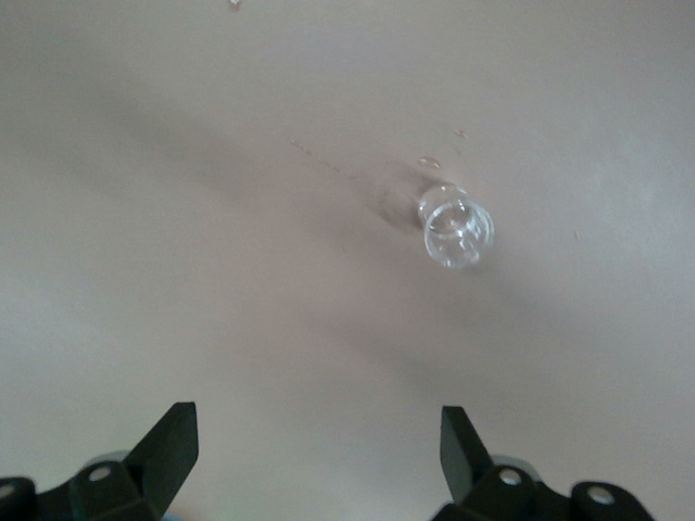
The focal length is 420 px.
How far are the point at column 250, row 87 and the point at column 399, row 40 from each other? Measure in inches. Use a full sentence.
The point at column 250, row 87 and the point at column 399, row 40 sit about 4.6 inches from each other.

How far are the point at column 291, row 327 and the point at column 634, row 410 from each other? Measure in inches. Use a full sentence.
The point at column 291, row 327 and the point at column 634, row 410 sit about 13.8 inches from each other.

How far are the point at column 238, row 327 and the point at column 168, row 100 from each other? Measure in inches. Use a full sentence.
The point at column 238, row 327 and the point at column 168, row 100 sit about 8.1 inches from each other.

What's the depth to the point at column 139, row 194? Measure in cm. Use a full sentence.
Along the camera's viewing axis, the point at column 139, row 194 is 35.7 centimetres out.

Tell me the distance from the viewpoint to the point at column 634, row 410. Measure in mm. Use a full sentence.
The z-distance from the camera to the point at column 634, row 410 is 416 millimetres.

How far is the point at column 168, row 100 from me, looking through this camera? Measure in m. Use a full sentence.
The range from the camera to the point at column 168, row 100 is 0.326 metres.

